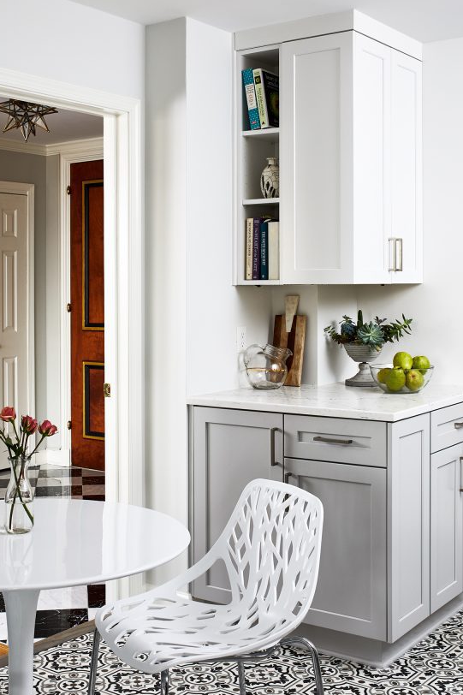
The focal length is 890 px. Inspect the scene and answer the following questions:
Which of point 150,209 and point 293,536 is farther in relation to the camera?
point 150,209

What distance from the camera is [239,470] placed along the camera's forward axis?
367 centimetres

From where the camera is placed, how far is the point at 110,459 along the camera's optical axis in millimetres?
3841

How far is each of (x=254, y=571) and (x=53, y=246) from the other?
4.53 meters

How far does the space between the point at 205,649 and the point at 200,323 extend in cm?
169

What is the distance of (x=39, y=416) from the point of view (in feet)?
22.5

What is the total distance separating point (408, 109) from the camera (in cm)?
400

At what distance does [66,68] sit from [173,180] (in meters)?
0.63

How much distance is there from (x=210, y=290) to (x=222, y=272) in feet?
0.42

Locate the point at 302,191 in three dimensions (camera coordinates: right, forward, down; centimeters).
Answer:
(30, 376, -67)

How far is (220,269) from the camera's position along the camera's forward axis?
3913 mm

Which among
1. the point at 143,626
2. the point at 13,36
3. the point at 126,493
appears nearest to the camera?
the point at 143,626

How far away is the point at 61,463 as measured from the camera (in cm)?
684

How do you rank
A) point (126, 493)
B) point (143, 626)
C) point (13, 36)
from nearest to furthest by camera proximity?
point (143, 626) < point (13, 36) < point (126, 493)

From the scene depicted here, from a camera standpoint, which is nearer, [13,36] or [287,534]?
[287,534]

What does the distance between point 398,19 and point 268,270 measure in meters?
1.19

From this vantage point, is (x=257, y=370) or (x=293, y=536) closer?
(x=293, y=536)

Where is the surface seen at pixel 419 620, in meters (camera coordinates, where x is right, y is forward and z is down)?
(0.72, 3.49, 1.05)

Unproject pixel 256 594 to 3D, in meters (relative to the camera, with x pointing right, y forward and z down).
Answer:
(0.07, 2.70, 0.73)

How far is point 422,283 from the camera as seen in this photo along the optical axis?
4.17 metres

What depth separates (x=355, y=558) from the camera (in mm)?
3367

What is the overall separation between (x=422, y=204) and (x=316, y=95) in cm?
81

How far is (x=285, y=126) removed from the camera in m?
3.78
